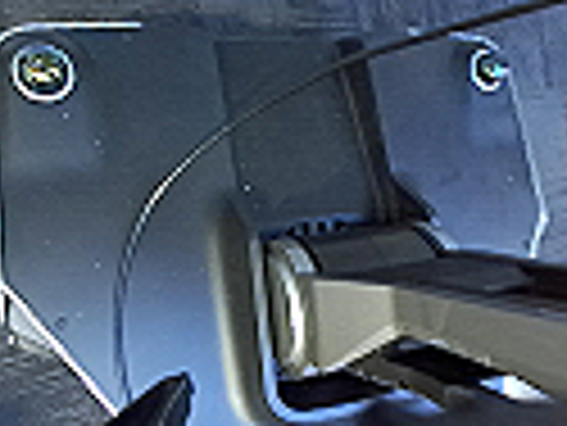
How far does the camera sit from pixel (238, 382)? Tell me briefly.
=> Its depth is about 382 millimeters.
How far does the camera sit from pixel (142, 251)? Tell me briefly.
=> Its depth is about 379 millimeters.
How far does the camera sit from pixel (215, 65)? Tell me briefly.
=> Its depth is about 441 millimeters.
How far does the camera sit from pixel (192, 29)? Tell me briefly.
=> Its depth is about 444 millimeters.
